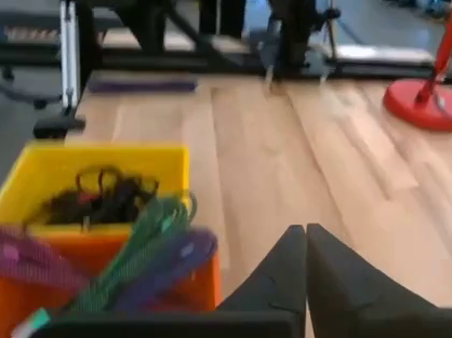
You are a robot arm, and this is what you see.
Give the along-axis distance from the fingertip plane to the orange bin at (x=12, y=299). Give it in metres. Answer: About 0.104 m, forward only.
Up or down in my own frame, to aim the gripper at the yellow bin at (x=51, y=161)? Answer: To aim directly at the yellow bin at (x=51, y=161), the end effector must shift, in its own frame, down.
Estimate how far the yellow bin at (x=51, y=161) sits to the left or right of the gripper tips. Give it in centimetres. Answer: 22.8 cm left, approximately.
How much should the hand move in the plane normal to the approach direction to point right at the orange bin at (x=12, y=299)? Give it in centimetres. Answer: Move the gripper 19.5 cm left and 11.0 cm down.
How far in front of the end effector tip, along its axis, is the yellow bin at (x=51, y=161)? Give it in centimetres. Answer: Approximately 23.0 cm.
